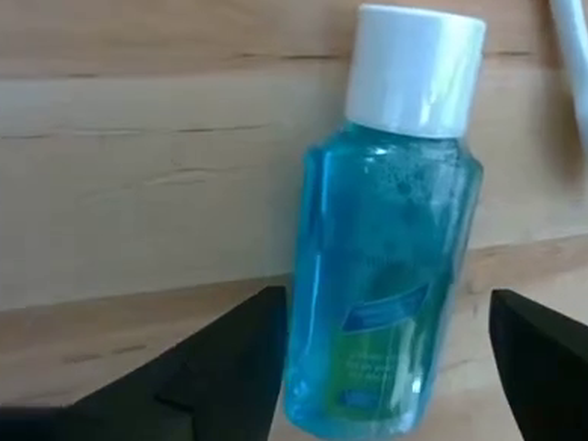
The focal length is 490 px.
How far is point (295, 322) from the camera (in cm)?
9.7
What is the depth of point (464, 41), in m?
0.082
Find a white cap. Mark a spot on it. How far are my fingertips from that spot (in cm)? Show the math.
Where the fingertips would meet: pixel (389, 307), depth ≈ 11.0 cm
White cap: pixel (414, 73), depth ≈ 8.2 cm
Ahead = object depth - fingertip depth = 8.2 - 11.0 = -2.8 cm
Right of the fingertips ≈ 0.2 cm
Down from the fingertips ≈ -4.4 cm
Straight-line distance = √(ahead² + right² + down²) = √((-2.8)² + 0.2² + (-4.4)²) = 5.2 cm
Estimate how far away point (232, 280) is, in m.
0.108
